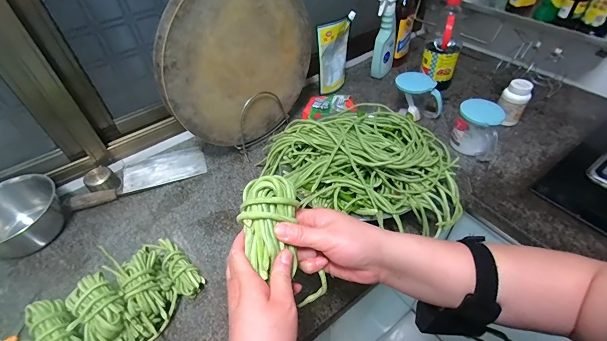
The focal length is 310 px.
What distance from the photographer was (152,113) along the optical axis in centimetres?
80.5

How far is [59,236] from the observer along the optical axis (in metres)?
0.66

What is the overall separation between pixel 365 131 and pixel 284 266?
0.41m

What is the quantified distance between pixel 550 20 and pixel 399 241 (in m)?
0.87

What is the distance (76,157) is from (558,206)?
1.05 m

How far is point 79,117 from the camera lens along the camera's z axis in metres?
0.67

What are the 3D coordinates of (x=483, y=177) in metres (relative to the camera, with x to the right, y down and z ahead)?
(0.406, 0.017, 0.703)

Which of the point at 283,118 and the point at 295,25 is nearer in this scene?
the point at 295,25

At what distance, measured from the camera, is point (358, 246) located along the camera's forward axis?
0.31 metres

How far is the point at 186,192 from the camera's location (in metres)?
0.72

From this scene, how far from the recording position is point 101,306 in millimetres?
460

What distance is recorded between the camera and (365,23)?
1.23 meters

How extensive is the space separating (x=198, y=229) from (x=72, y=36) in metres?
0.47

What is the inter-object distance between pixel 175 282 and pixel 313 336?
0.25m

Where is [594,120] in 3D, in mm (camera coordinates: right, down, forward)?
(755, -131, 807)

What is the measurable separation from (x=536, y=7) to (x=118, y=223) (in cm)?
118.3

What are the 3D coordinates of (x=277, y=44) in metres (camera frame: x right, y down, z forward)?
(-0.058, -0.284, 0.703)

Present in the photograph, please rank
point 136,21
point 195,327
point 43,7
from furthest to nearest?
point 136,21, point 43,7, point 195,327

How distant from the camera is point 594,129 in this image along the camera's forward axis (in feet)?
2.59

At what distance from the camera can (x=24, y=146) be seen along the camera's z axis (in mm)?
668

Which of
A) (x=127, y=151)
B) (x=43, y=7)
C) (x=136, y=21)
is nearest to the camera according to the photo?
(x=43, y=7)

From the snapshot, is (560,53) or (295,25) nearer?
(295,25)
